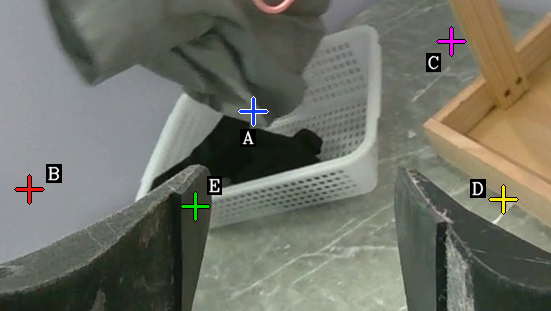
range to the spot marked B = 0.84 m
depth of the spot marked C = 0.78 m
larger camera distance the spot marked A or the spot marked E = the spot marked A
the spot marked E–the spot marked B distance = 0.80 m
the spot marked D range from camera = 0.56 m
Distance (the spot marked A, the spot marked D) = 0.29 m
